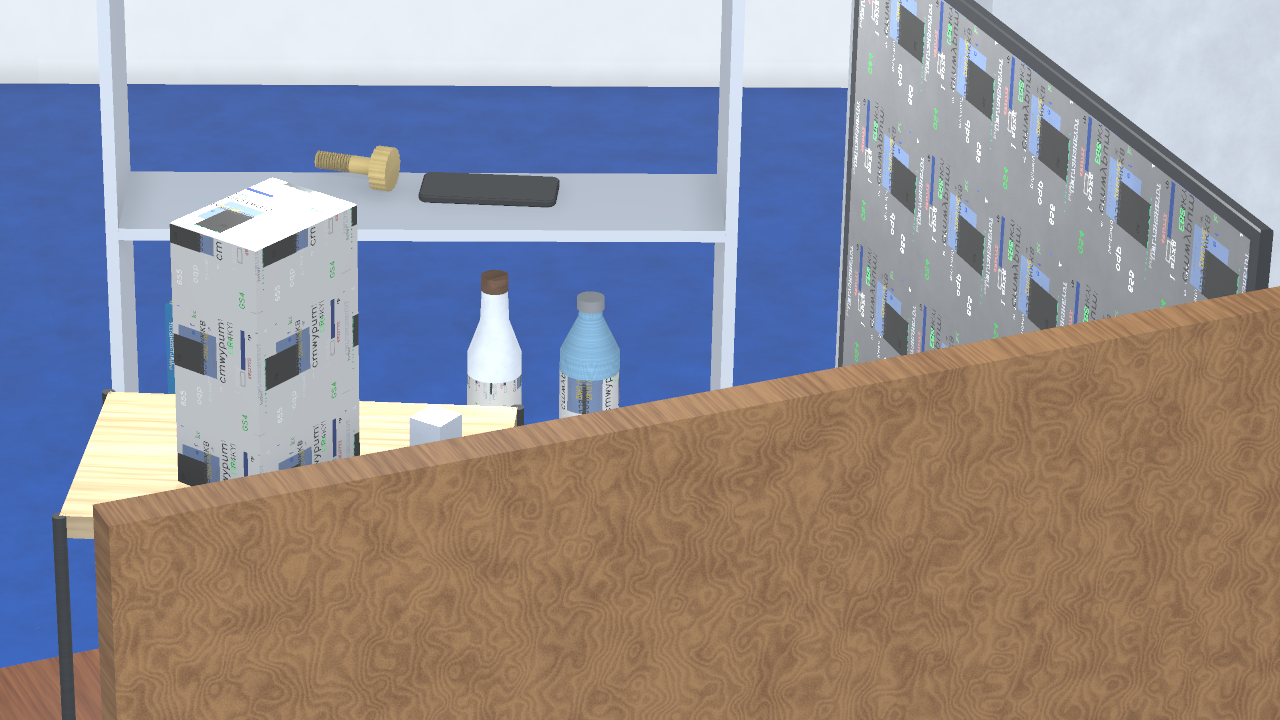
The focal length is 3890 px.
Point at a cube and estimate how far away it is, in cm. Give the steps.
Position in the image: (434, 425)
Edges: (410, 427), (461, 418)
Span in pixels = sqrt((461 - 410)**2 + (427 - 418)**2) = 52 px
Real span ~ 3.1 cm
Depth = focal length * real span / span in pixels = 3890 * 3.1 / 52 = 231.9 cm
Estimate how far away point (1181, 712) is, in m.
1.77
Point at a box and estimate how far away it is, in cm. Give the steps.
Position in the image: (265, 333)
Edges: (173, 333), (357, 327)
Span in pixels = sqrt((357 - 173)**2 + (333 - 327)**2) = 184 px
Real span ~ 10.7 cm
Depth = focal length * real span / span in pixels = 3890 * 10.7 / 184 = 226.2 cm
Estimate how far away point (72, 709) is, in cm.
227.6
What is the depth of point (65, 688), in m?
2.27
